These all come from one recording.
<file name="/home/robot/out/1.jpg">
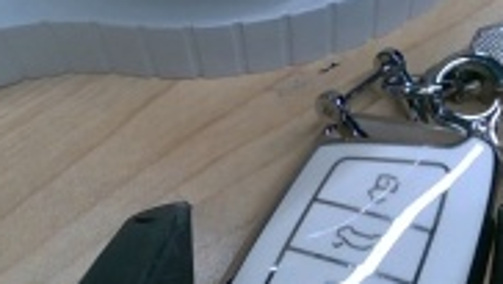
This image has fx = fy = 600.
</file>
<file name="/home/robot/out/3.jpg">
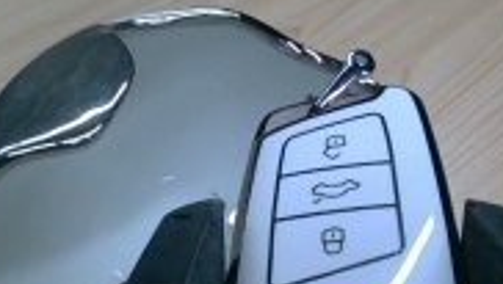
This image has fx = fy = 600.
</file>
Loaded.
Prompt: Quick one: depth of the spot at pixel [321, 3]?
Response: 35.0 cm

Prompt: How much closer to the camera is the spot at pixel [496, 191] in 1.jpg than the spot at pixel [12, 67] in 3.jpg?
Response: 22.9 cm

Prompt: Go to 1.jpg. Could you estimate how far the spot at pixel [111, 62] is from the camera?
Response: 13.8 cm

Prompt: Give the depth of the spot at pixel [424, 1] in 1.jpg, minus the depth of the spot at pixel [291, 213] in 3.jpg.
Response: 2.3 cm

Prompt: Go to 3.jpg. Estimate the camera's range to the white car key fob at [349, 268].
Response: 9.8 cm

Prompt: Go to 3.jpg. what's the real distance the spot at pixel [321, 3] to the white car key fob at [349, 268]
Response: 27.2 cm

